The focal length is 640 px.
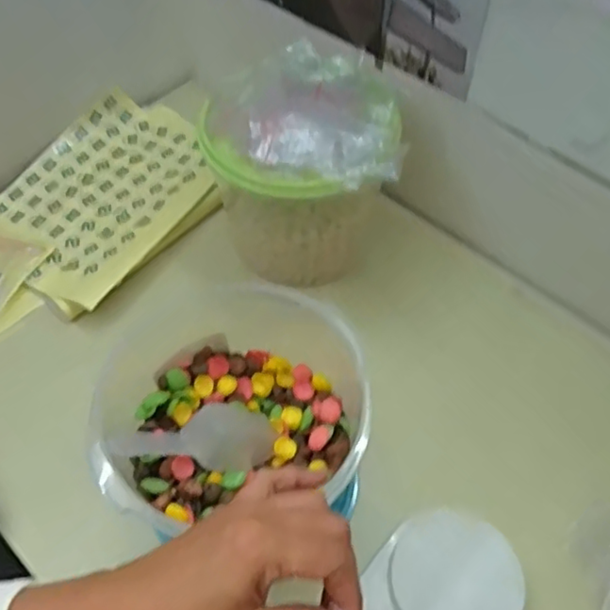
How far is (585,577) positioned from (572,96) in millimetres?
434

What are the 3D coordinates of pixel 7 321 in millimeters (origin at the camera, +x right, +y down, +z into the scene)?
(-352, 19, 749)

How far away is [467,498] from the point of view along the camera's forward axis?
623mm

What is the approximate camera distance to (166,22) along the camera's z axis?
2.973 ft

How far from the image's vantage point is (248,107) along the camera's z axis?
0.66 m

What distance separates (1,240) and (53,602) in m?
0.61

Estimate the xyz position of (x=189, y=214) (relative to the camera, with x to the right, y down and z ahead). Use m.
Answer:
(-0.147, -0.116, 0.813)

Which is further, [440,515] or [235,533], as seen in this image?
[440,515]

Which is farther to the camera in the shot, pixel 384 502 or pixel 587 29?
pixel 384 502

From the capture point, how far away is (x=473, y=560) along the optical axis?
22.06 inches

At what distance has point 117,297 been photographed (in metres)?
0.76

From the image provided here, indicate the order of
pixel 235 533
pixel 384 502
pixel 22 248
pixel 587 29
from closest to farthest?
pixel 235 533 → pixel 587 29 → pixel 384 502 → pixel 22 248

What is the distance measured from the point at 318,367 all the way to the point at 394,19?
0.38m

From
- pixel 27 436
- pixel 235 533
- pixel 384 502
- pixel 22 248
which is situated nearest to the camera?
pixel 235 533

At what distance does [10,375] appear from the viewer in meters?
0.73

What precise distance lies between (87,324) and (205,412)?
11.27 inches

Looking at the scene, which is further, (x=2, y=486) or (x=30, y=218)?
(x=30, y=218)

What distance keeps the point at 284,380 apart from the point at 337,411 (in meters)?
0.07

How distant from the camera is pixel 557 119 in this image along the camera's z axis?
23.57 inches

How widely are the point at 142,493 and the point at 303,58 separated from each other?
461mm

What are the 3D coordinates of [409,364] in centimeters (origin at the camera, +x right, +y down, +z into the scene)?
(11.4, 6.5, 69.4)

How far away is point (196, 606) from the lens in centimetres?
28.9

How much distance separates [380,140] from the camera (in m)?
0.62
